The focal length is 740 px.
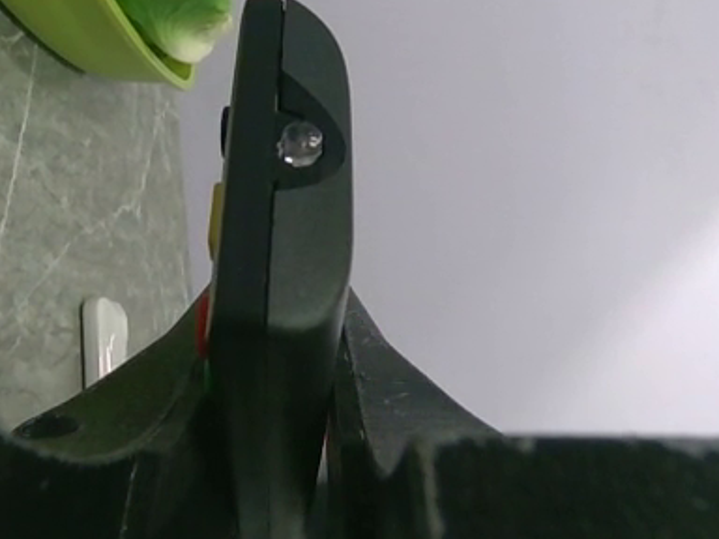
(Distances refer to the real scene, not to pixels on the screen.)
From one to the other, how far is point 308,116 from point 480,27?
0.912 meters

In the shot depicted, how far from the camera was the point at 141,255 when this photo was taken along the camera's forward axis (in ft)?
2.220

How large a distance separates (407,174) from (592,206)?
226 millimetres

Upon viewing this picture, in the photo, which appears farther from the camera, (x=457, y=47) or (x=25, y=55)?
(x=457, y=47)

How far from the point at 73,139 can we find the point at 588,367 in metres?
0.621

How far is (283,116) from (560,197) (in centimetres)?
85.6

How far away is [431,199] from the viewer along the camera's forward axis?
89.8cm

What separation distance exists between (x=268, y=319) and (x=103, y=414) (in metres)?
0.023

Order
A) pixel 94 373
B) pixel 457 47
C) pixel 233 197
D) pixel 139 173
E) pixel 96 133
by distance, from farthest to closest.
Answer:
pixel 457 47
pixel 139 173
pixel 96 133
pixel 94 373
pixel 233 197

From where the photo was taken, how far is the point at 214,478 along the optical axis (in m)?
0.088

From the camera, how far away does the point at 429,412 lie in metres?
0.084

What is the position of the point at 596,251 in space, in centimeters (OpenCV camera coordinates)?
(28.1, -2.3, 88.8)

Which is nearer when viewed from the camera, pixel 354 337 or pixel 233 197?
pixel 233 197

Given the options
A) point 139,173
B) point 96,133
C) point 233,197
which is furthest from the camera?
point 139,173

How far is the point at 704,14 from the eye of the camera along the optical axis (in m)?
0.921

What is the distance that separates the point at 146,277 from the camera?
68.3cm

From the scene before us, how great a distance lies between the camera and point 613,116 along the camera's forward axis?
2.981ft

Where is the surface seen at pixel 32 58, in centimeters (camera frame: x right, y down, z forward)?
(-22.5, -14.5, 48.1)

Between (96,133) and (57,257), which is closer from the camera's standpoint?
(57,257)

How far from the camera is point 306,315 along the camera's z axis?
73 millimetres

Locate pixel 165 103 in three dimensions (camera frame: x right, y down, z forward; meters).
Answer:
(-0.227, -0.194, 0.834)

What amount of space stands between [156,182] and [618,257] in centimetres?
54.2

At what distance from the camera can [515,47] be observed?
92.4 centimetres
